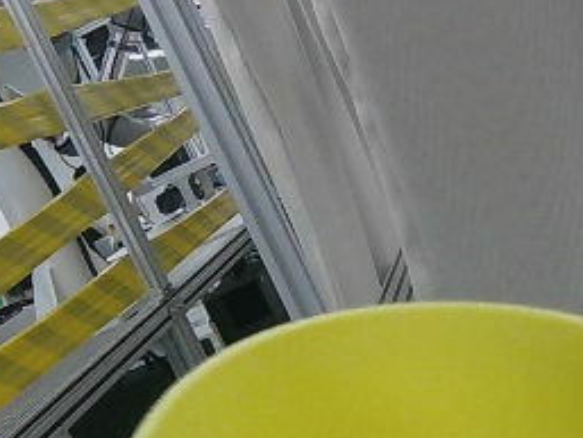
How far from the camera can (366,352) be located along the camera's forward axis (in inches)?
6.12

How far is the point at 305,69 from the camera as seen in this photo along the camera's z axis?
4.170ft

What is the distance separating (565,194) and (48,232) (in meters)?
1.29

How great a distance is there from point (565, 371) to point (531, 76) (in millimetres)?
756

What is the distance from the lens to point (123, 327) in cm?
205.3

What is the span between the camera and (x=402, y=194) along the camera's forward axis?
90.7cm

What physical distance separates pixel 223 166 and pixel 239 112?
71 millimetres

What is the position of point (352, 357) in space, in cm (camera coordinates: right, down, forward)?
(0.9, 2.0, 15.5)

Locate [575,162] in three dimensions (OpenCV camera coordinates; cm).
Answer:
(24.1, -4.8, 87.9)

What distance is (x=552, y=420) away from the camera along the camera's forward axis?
0.15 m

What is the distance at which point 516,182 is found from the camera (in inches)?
34.97

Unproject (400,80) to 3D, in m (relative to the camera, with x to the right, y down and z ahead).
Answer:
(0.093, -0.118, 0.887)

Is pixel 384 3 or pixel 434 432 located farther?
pixel 384 3

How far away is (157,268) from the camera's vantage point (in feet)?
7.52

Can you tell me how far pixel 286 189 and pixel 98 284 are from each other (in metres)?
1.03

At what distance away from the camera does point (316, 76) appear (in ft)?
4.34

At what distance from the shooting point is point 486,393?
0.16 meters

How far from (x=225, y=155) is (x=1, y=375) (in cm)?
87.3

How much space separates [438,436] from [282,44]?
108.6cm
